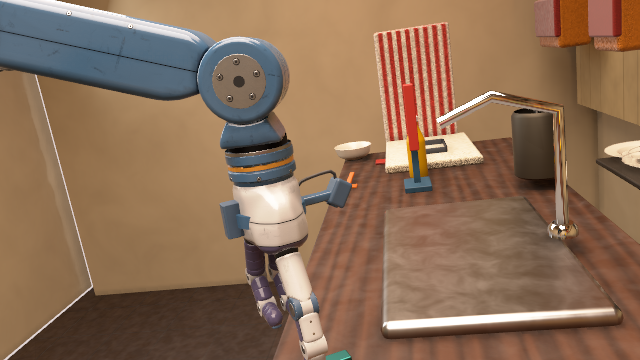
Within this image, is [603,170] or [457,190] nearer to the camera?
[457,190]

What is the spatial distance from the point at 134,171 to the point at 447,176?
7.147 feet

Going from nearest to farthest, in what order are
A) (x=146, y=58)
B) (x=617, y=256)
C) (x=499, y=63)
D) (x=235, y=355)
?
(x=146, y=58)
(x=617, y=256)
(x=235, y=355)
(x=499, y=63)

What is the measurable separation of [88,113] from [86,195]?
519 millimetres

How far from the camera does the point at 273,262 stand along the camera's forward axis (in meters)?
0.529

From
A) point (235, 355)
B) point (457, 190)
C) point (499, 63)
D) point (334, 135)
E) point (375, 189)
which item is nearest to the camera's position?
point (457, 190)

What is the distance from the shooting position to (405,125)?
223.8 centimetres

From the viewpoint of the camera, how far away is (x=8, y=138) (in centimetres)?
305.7

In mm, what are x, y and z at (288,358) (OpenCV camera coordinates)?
(-49, 276, 826)

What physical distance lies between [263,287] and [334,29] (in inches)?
100.05

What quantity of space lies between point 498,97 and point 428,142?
3.534ft

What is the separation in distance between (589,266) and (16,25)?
0.960 m

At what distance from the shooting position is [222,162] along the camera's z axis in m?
3.166

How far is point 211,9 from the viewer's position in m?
2.945

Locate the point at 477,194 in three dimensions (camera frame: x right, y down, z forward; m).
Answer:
(0.437, 0.040, 1.484)

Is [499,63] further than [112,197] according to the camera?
No

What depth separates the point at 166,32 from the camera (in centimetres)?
41.9

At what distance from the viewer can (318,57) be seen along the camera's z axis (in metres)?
2.939

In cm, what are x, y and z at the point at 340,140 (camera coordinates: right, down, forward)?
(11.7, -22.5, 304.3)

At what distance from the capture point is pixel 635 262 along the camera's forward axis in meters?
0.965

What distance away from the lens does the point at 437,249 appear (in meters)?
1.087

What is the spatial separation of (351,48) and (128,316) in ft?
6.587
